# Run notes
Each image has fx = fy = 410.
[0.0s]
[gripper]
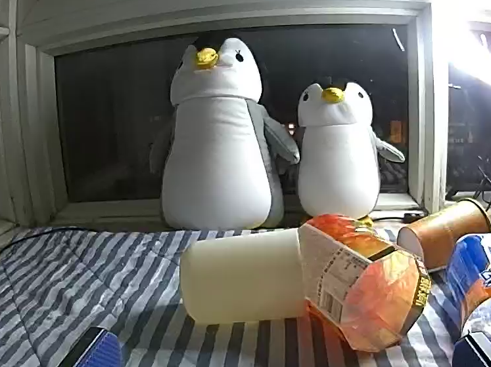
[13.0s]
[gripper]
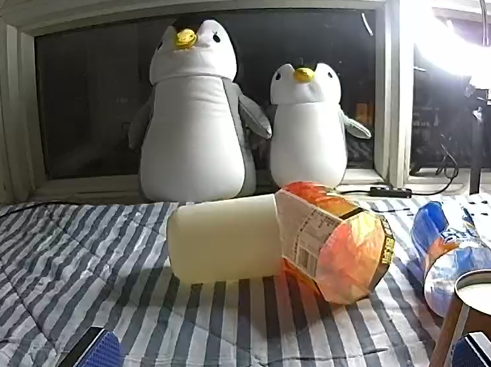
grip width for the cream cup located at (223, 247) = 9.5 cm
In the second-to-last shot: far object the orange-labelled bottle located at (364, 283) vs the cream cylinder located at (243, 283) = the cream cylinder
